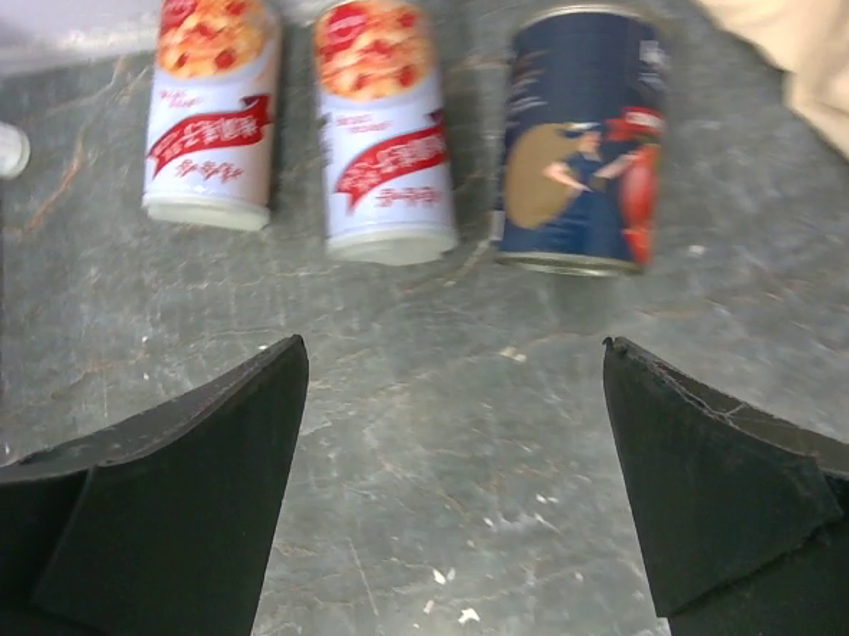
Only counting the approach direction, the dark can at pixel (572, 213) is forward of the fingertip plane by 3.5 inches.
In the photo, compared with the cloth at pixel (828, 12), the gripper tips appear lower.
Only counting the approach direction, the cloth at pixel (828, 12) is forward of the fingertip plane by 7.4 inches.
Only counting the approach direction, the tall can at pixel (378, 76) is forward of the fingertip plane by 6.4 inches.
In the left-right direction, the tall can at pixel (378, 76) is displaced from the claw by 1.4 inches left.
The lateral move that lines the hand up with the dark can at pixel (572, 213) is 1.9 inches right.
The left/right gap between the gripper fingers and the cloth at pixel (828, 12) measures 7.0 inches right.
